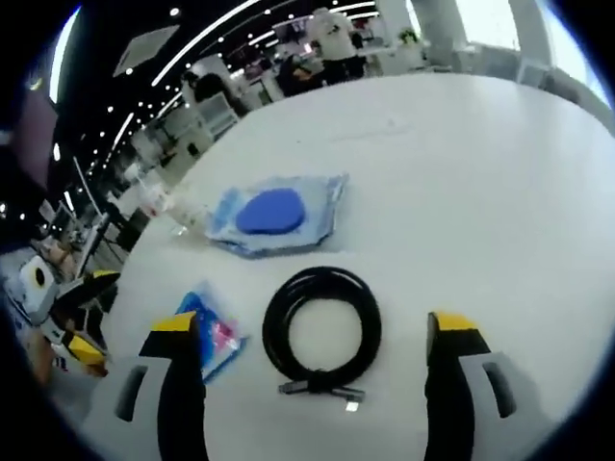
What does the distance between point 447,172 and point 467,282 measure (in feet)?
0.494

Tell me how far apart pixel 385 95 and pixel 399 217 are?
1.544 ft

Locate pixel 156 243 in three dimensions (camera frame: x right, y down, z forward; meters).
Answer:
(-0.370, 0.034, 0.399)

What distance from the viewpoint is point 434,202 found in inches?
7.61

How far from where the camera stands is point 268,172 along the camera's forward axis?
1.222 ft

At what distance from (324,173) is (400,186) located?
4.66 inches

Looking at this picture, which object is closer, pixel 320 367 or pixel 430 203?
pixel 320 367

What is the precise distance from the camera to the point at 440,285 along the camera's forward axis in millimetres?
141

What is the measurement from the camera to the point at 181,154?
4.039 m

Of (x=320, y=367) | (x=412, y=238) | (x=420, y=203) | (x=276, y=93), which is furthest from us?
(x=276, y=93)

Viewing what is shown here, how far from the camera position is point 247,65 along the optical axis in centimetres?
240.6

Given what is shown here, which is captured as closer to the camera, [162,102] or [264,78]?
[264,78]

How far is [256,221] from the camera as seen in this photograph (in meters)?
0.269

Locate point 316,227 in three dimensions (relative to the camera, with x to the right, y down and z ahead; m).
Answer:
(0.009, -0.003, 0.224)

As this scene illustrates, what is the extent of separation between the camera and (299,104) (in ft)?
2.224

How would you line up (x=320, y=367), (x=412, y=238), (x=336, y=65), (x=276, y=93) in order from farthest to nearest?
1. (x=276, y=93)
2. (x=336, y=65)
3. (x=412, y=238)
4. (x=320, y=367)

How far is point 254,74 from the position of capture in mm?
2530

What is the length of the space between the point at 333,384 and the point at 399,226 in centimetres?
15.9

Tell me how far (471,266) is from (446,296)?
39mm

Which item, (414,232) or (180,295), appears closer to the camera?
(414,232)

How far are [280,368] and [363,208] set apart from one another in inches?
7.34

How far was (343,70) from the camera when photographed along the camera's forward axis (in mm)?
1783

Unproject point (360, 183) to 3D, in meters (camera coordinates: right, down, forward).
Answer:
(0.069, -0.062, 0.257)
